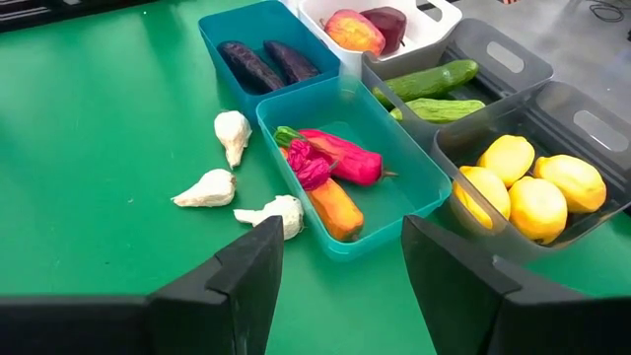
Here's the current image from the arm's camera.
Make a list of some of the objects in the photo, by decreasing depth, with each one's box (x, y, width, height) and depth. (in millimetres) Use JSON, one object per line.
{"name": "white plastic bin", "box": [298, 0, 164, 76], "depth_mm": 481}
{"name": "blue plastic bin", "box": [199, 1, 141, 123], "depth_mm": 479}
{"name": "dark purple eggplant", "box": [361, 7, 46, 48], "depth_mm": 458}
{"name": "dark purple eggplant", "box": [218, 41, 67, 53], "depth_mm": 440}
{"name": "dark purple eggplant", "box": [263, 40, 57, 44], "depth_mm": 433}
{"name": "gray plastic bin", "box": [362, 19, 191, 131], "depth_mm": 412}
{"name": "green cucumber", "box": [373, 59, 106, 49], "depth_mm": 410}
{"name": "blue plastic bin", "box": [256, 77, 196, 184], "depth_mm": 400}
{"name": "green cucumber", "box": [390, 98, 95, 25], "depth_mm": 375}
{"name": "gray plastic bin", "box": [431, 82, 200, 181], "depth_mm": 369}
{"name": "white garlic bulb", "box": [214, 110, 38, 59], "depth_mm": 366}
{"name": "red pepper", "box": [274, 126, 121, 60], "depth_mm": 339}
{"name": "yellow lemon", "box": [477, 135, 58, 52], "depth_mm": 329}
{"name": "white garlic bulb", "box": [172, 169, 64, 38], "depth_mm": 327}
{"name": "red pepper", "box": [287, 139, 47, 52], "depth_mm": 315}
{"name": "yellow lemon", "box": [533, 155, 73, 58], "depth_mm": 313}
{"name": "yellow lemon", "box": [453, 166, 58, 64], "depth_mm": 302}
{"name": "white garlic bulb", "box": [234, 195, 70, 45], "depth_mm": 302}
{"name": "yellow lemon", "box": [509, 177, 59, 68], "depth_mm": 293}

